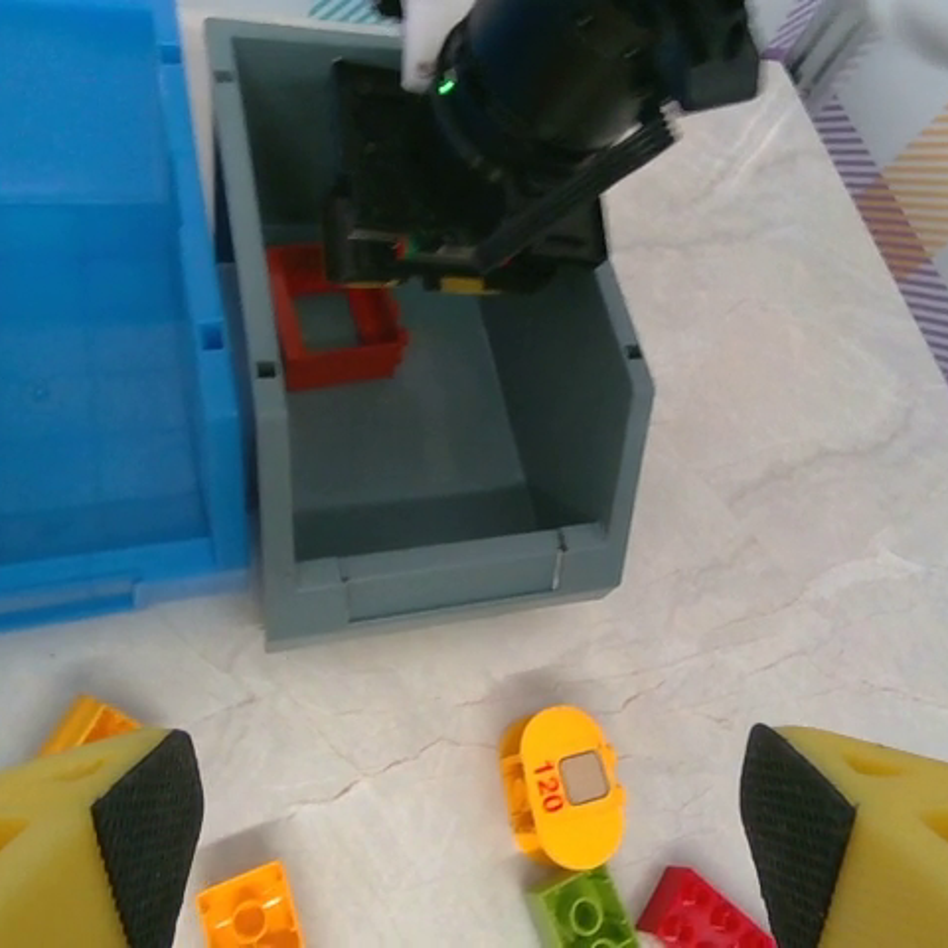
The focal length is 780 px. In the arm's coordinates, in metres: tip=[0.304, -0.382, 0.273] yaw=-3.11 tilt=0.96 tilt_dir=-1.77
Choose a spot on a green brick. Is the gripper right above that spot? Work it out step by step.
Green brick: pixel (579, 915)
Going straight down, the gripper lands at: (276, 841)
Offset right in the image: about 0.121 m
Offset up in the image: about -0.028 m
Image right, in the arm's axes = (cos(yaw), sin(yaw)) = (cos(-3.11), sin(-3.11)) = (-1.000, -0.032)
Image up, in the arm's axes = (-sin(yaw), cos(yaw)) = (0.032, -1.000)
Move = offset right * image right + offset up * image up = 0.121 * (-1.000, -0.032) + (-0.028) * (0.032, -1.000) = (-0.122, 0.024) m
Target = tip + move = (0.304, -0.382) + (-0.122, 0.024) = (0.182, -0.358) m
Length of the move = sqrt((-0.122)^2 + 0.024^2) = 0.124 m
Lined up (within 0.02 m)? 0.124 >= 0.02, so no
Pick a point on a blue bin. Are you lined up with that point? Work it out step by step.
Blue bin: pixel (44, 573)
Going straight down, the gripper lands at: (276, 841)
Offset right in the image: about -0.093 m
Offset up in the image: about 0.083 m
Image right, in the arm's axes = (cos(yaw), sin(yaw)) = (cos(-3.11), sin(-3.11)) = (-1.000, -0.032)
Image up, in the arm's axes = (-sin(yaw), cos(yaw)) = (0.032, -1.000)
Move = offset right * image right + offset up * image up = -0.093 * (-1.000, -0.032) + 0.083 * (0.032, -1.000) = (0.096, -0.080) m
Target = tip + move = (0.304, -0.382) + (0.096, -0.080) = (0.400, -0.462) m
Length of the move = sqrt(0.096^2 + (-0.080)^2) = 0.125 m
Lined up (within 0.02 m)? 0.125 >= 0.02, so no
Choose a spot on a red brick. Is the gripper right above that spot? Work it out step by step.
Red brick: pixel (704, 915)
Going straight down, the gripper lands at: (276, 841)
Offset right in the image: about 0.175 m
Offset up in the image: about -0.029 m
Image right, in the arm's axes = (cos(yaw), sin(yaw)) = (cos(-3.11), sin(-3.11)) = (-1.000, -0.032)
Image up, in the arm's axes = (-sin(yaw), cos(yaw)) = (0.032, -1.000)
Move = offset right * image right + offset up * image up = 0.175 * (-1.000, -0.032) + (-0.029) * (0.032, -1.000) = (-0.176, 0.023) m
Target = tip + move = (0.304, -0.382) + (-0.176, 0.023) = (0.128, -0.359) m
Length of the move = sqrt((-0.176)^2 + 0.023^2) = 0.177 m
Lined up (within 0.02 m)? 0.177 >= 0.02, so no
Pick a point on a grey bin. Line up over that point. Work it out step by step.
Grey bin: pixel (605, 465)
Going straight down, the gripper lands at: (276, 841)
Offset right in the image: about 0.112 m
Offset up in the image: about 0.141 m
Image right, in the arm's axes = (cos(yaw), sin(yaw)) = (cos(-3.11), sin(-3.11)) = (-1.000, -0.032)
Image up, in the arm's axes = (-sin(yaw), cos(yaw)) = (0.032, -1.000)
Move = offset right * image right + offset up * image up = 0.112 * (-1.000, -0.032) + 0.141 * (0.032, -1.000) = (-0.107, -0.145) m
Target = tip + move = (0.304, -0.382) + (-0.107, -0.145) = (0.197, -0.527) m
Length of the move = sqrt((-0.107)^2 + (-0.145)^2) = 0.180 m
Lined up before moving (within 0.02 m)? 0.180 >= 0.02, so no
